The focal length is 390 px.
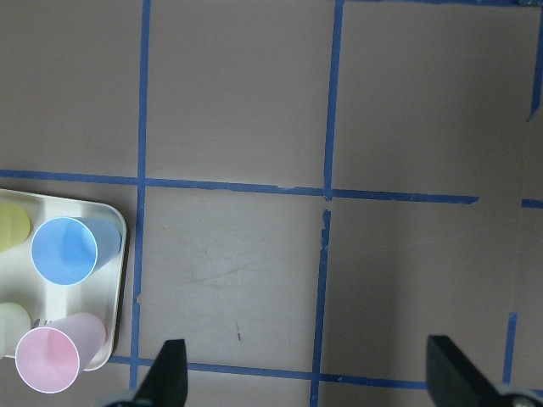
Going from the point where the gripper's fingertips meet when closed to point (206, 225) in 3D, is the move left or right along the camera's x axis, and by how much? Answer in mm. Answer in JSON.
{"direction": "left", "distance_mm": 99}

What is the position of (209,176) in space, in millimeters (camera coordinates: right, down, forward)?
(-83, -36, 502)

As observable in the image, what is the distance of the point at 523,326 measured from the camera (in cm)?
49.0

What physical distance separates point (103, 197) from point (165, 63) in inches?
7.45

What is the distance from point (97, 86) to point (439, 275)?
19.46 inches

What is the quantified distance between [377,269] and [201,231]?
228mm

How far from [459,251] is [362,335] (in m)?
0.16

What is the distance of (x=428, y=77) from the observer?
0.48 m

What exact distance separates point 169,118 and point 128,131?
5.5 cm

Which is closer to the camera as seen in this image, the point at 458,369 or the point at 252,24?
the point at 458,369

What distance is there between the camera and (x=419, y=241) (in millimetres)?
492

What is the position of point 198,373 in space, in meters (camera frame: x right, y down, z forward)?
(-0.099, 0.221, 0.517)

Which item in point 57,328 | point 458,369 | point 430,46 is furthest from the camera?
point 430,46

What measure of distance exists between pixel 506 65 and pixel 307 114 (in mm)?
246

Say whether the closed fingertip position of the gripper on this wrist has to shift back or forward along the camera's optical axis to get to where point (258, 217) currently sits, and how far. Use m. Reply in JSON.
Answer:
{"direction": "forward", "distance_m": 0.341}

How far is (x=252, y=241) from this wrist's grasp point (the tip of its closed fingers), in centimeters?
34.5

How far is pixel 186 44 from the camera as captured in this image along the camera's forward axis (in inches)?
19.45

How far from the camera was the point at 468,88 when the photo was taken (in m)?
0.48

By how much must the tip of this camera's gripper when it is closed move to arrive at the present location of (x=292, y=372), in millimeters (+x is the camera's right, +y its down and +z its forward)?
(11, 160, 349)

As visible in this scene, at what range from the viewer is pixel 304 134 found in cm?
49.2

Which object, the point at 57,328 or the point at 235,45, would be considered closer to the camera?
the point at 57,328

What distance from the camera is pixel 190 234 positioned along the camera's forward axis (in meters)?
0.51

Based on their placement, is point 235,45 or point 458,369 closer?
point 458,369

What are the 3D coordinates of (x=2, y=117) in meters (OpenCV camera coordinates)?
(-0.355, -0.115, 0.512)

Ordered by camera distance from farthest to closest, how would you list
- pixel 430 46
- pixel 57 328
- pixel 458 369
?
pixel 430 46, pixel 57 328, pixel 458 369

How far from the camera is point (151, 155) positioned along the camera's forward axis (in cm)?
50.4

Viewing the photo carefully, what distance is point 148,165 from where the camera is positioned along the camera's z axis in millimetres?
505
